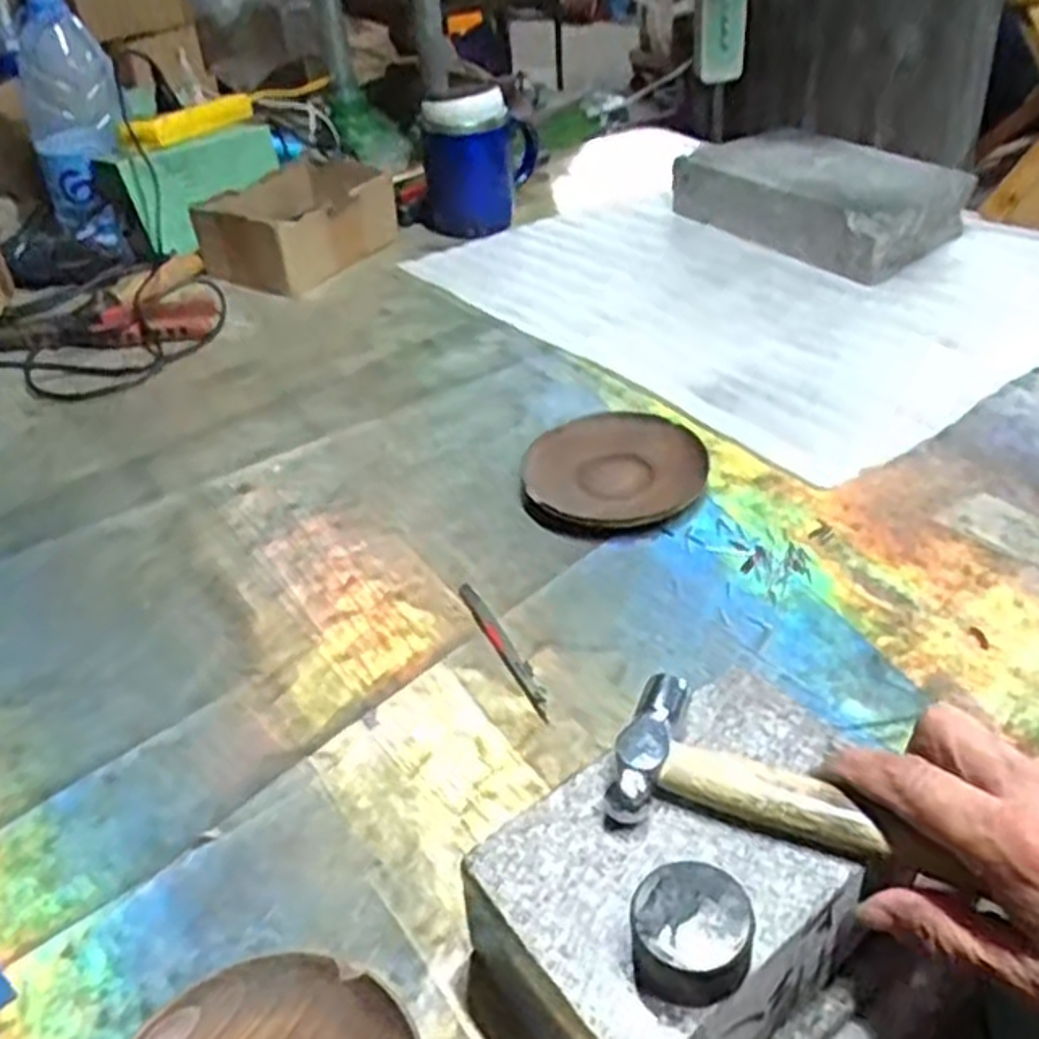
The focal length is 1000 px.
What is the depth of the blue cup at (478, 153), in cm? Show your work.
Endpoints: (479, 88), (478, 238)
Real span ≈ 14.9 cm
Apparent span = √((479 − 478)² + (238 − 88)²) = 150 px
Distance = focal length × real span ÷ apparent span = 1000 × 14.9 ÷ 150 = 99.3 cm
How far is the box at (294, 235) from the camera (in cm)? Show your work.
Endpoints: (207, 272), (393, 186)
Real span ≈ 19.7 cm
Apparent span = √((393 − 207)² + (272 − 186)²) = 205 px
Distance = focal length × real span ÷ apparent span = 1000 × 19.7 ÷ 205 = 96.1 cm
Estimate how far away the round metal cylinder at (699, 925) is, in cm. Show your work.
Endpoints: (691, 860), (691, 1008)
Real span ≈ 4.7 cm
Apparent span = 1008 − 860 = 148 px
Distance = focal length × real span ÷ apparent span = 1000 × 4.7 ÷ 148 = 31.8 cm
